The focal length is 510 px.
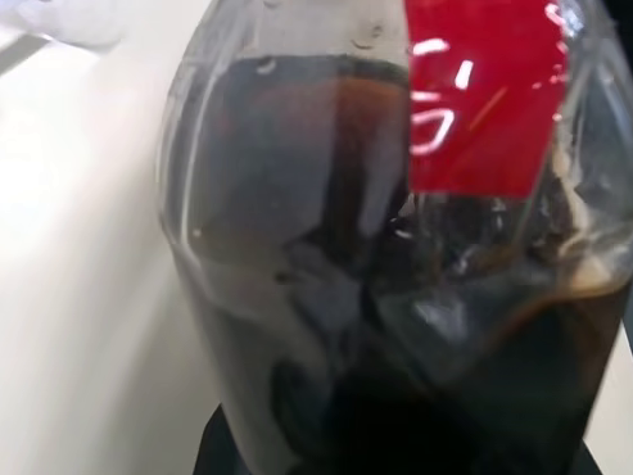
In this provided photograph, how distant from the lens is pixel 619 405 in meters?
0.163

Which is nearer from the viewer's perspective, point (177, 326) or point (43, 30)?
point (177, 326)

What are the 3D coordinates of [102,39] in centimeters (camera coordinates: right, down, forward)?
(-11.6, -10.7, 28.0)

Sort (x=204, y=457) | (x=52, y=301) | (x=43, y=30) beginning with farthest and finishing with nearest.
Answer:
1. (x=43, y=30)
2. (x=52, y=301)
3. (x=204, y=457)

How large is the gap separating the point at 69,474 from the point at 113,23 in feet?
0.825

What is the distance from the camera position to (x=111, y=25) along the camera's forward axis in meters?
0.290

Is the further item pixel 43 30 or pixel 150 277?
pixel 43 30

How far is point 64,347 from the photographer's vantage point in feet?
0.485

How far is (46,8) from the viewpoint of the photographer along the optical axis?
288mm

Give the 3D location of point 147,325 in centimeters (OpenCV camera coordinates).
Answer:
(-5.3, 2.8, 15.8)

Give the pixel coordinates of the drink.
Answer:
(429, 393)

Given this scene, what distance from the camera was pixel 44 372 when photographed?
141 mm

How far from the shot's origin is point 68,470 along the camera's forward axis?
0.124 meters

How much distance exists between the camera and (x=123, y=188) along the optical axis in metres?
0.199

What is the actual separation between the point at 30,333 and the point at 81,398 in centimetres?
2.8

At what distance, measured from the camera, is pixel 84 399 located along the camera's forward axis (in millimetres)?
138

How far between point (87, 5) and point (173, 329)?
232 mm

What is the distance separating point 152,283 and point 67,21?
19.5cm
